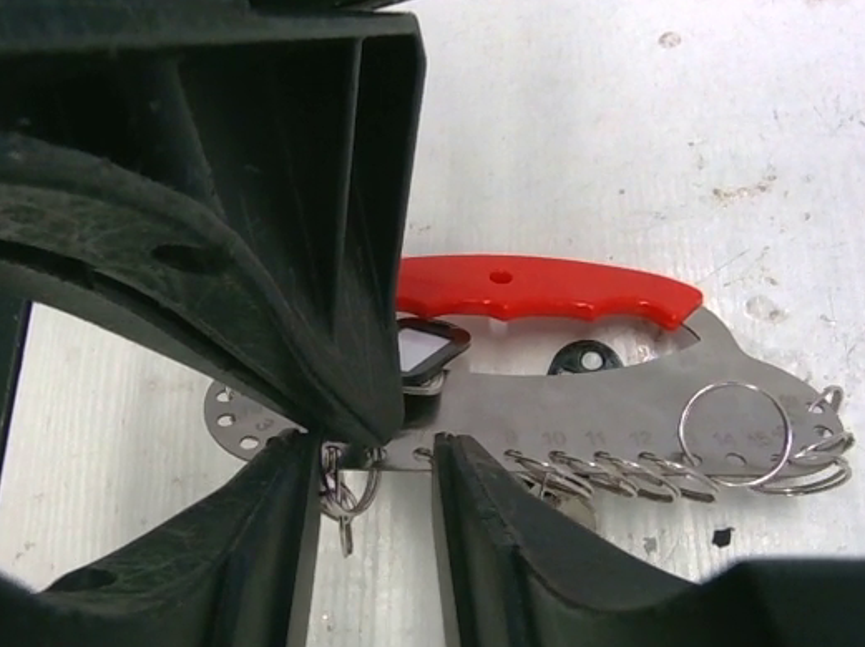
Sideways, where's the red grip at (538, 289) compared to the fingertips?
right: 4.5 cm
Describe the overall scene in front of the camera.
A flat grey metal key holder with a red handle lies on a scuffed, whitish surface. Metal rings hang from numbered holes along its edge, and some have tags or other small items attached. Dark gripper parts frame the view and cover part of the left side.
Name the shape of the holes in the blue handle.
The handle is red, not blue, and it shows one roundish hole.
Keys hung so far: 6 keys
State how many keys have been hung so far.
6 keys have been hung so far.
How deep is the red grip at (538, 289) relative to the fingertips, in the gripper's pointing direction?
6.6 cm
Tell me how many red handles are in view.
There is one red handle.
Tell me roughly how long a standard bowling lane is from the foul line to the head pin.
It is about 60 feet, or roughly 18.3 metres.
